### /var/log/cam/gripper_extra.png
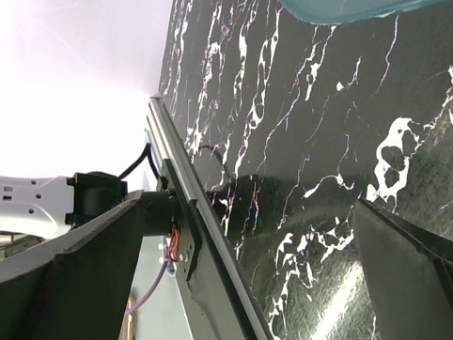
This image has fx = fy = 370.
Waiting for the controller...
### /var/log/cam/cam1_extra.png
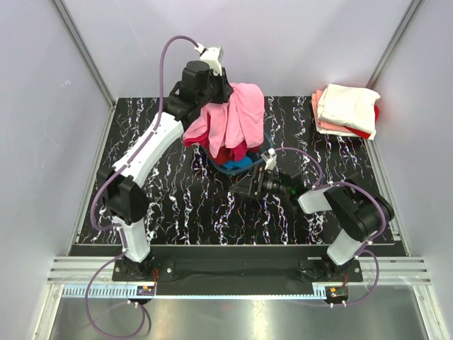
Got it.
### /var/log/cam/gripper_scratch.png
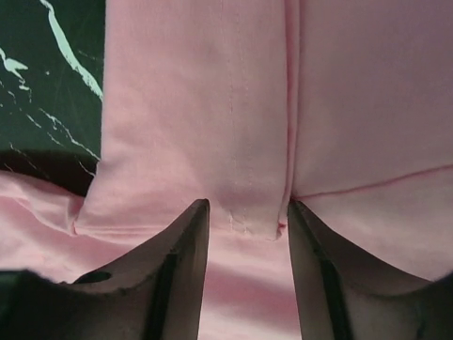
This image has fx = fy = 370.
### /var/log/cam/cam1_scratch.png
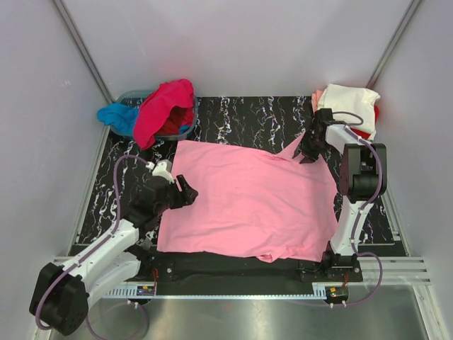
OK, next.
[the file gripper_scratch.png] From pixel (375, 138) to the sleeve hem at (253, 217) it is 6.0 centimetres.
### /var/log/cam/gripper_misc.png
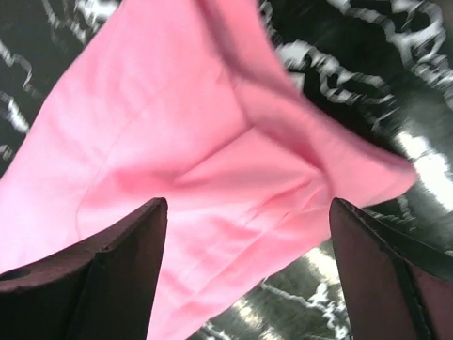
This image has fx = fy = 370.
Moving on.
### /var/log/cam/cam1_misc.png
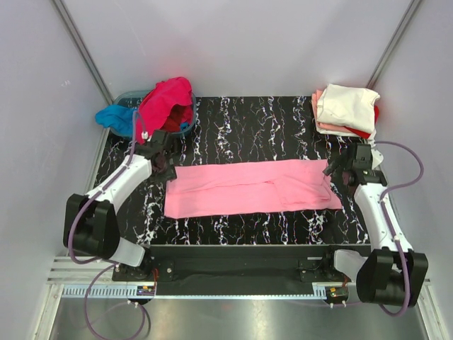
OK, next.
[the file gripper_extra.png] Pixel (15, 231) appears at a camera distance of 42.2 centimetres.
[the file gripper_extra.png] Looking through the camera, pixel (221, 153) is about 39.9 centimetres away.
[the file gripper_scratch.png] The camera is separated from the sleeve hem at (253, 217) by 15.4 centimetres.
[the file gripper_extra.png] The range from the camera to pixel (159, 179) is 57.6 centimetres.
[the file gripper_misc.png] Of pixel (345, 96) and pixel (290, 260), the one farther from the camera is pixel (290, 260).
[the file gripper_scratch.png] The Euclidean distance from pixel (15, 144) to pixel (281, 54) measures 16.5 centimetres.
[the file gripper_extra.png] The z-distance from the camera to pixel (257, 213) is 32.1 centimetres.
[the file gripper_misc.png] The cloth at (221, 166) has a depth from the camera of 24.3 centimetres.
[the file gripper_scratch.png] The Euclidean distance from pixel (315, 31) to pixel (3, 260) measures 31.5 centimetres.
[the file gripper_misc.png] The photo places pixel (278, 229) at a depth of 25.2 centimetres.
